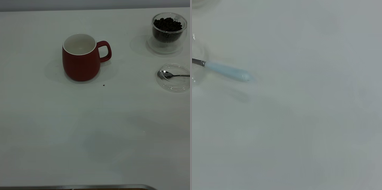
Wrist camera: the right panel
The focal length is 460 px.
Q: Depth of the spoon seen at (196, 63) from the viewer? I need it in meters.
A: 0.552 meters
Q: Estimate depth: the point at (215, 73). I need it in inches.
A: 21.7 inches
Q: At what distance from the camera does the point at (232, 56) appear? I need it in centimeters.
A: 56.8 centimeters
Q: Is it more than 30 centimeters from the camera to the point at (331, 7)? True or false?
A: True
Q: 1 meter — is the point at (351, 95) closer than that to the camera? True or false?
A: True
